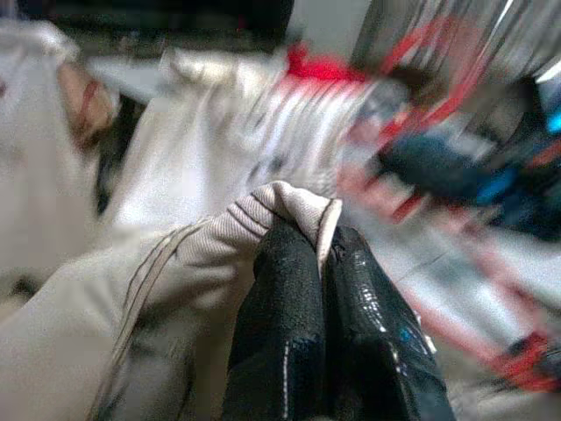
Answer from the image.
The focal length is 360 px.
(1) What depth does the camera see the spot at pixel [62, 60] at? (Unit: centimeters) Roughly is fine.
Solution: 60
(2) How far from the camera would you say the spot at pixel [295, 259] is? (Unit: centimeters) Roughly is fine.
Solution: 7
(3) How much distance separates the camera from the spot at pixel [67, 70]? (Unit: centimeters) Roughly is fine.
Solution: 62
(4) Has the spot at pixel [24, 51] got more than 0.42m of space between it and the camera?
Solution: yes
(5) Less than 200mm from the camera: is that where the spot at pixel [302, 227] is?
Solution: yes
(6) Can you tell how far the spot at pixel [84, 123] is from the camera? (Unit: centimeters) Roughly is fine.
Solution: 66
